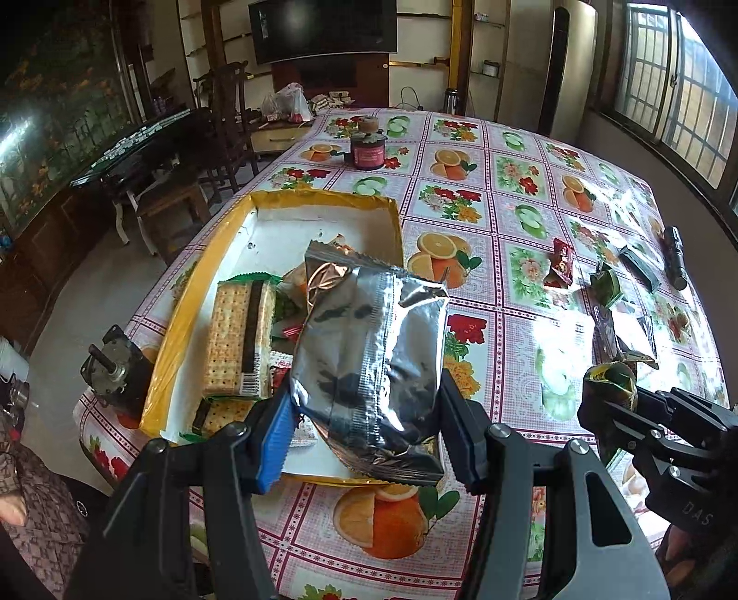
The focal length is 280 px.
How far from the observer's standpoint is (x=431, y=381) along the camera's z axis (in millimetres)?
102

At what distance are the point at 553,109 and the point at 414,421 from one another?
2216mm

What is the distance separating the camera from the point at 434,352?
0.347 ft

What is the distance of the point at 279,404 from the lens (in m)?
0.09

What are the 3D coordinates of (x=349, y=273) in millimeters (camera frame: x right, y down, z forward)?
(-7, -13, 115)

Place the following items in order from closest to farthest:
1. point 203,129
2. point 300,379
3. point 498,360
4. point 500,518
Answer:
point 500,518, point 300,379, point 498,360, point 203,129

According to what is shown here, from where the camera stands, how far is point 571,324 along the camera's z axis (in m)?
0.24

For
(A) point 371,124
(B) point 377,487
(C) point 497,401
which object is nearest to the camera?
(B) point 377,487

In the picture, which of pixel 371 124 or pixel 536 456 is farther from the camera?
pixel 371 124

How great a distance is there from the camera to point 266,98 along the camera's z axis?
1.81 metres

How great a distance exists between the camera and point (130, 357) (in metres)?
0.16

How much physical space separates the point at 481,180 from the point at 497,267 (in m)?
0.21

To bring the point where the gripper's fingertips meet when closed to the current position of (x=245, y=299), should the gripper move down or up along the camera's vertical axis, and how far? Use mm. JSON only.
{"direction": "up", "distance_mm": 38}

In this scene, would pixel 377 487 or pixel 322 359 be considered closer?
pixel 322 359

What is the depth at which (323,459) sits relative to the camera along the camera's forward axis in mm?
175

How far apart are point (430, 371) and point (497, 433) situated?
1.46 inches

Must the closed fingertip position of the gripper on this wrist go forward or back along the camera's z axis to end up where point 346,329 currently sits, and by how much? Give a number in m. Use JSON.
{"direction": "back", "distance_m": 0.024}

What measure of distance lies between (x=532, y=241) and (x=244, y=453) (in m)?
0.37

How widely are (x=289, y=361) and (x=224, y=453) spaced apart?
13.7 centimetres

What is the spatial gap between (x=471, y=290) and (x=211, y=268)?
25.9 cm

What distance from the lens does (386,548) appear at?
0.429 ft

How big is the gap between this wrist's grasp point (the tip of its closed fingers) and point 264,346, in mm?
91

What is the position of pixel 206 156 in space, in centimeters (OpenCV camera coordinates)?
(-92.2, -85.3, 128.4)

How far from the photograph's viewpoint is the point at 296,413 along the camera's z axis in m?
0.10

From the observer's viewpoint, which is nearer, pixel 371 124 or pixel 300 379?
pixel 300 379

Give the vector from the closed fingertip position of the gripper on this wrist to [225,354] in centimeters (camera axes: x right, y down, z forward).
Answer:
(-9.8, 0.0, 4.8)

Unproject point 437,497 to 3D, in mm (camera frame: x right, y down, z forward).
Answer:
(49, 132, 157)
